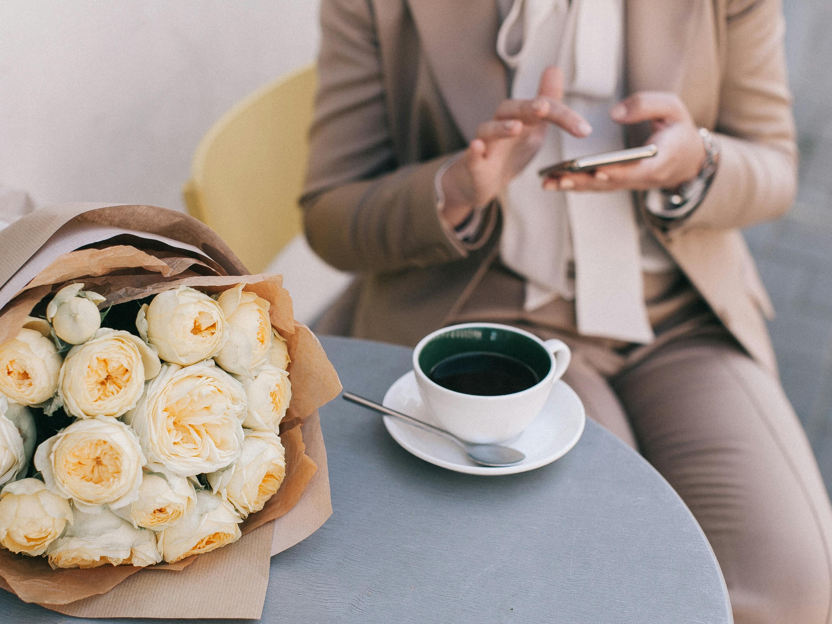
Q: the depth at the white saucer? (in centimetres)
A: Roughly 75.3 centimeters
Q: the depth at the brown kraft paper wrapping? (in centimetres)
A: Roughly 64.6 centimeters
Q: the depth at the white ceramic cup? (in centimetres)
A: Roughly 70.1 centimeters
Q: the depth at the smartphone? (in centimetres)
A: Roughly 94.0 centimeters
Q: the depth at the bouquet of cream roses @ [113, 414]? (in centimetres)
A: Roughly 59.0 centimeters
